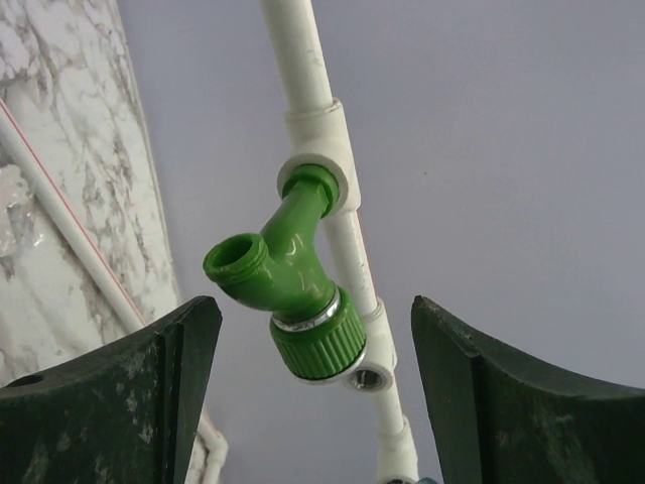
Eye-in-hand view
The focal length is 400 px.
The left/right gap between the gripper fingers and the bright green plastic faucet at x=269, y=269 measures 13 mm to the left.
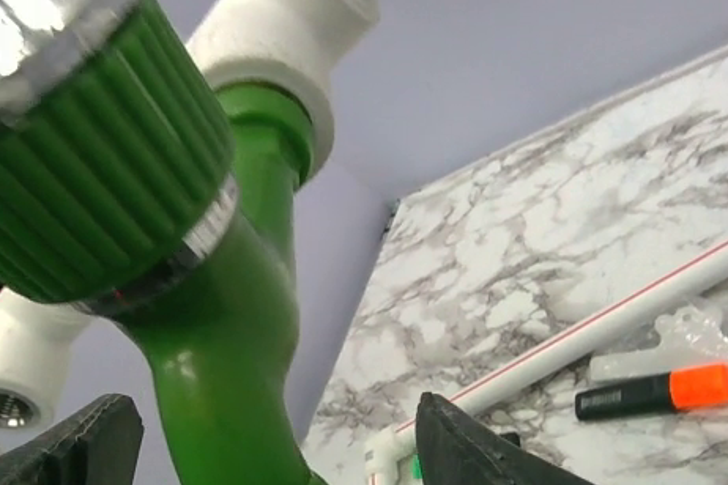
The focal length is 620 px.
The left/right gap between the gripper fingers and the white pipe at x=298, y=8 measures 6 mm to the right.
